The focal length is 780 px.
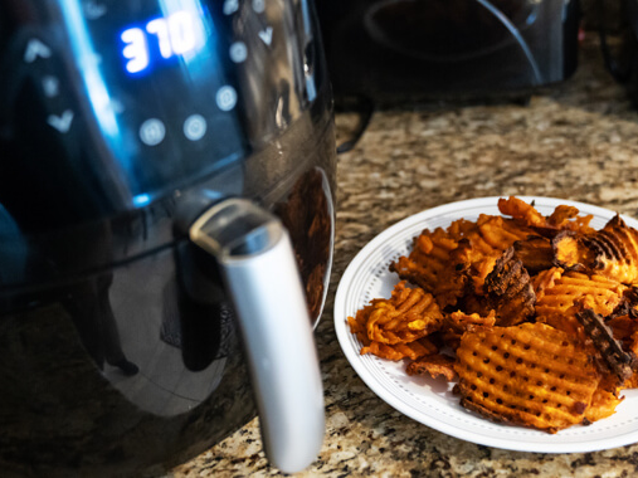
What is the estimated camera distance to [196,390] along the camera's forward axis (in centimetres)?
52

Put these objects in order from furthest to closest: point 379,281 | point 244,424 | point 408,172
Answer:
1. point 408,172
2. point 379,281
3. point 244,424

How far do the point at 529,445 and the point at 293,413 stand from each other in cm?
22

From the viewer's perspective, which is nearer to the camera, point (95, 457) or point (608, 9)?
point (95, 457)

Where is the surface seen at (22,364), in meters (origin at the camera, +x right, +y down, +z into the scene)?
(-0.17, 0.07, 0.45)

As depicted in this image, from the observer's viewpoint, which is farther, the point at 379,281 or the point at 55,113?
the point at 379,281

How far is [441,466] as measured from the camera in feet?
2.04

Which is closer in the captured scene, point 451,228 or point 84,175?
point 84,175

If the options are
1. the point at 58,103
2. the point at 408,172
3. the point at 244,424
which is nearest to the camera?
the point at 58,103

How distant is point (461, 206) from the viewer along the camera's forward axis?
842mm

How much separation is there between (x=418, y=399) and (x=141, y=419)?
0.23 m

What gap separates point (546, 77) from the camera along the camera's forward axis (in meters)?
1.04

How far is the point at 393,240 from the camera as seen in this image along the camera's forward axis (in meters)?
0.81

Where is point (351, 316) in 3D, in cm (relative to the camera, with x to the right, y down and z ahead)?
(3, 7, 71)

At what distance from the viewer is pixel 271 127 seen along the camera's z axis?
0.47 meters

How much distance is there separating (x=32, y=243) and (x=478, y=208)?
0.55 metres

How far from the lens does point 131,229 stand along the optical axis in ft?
1.39

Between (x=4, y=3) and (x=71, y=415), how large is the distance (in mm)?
244

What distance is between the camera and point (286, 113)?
1.59 feet

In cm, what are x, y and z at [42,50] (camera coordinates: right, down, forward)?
(-13, -9, 37)

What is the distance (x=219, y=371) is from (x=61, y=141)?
196 mm

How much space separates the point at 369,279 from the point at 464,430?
0.21 meters

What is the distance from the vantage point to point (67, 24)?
0.37 m
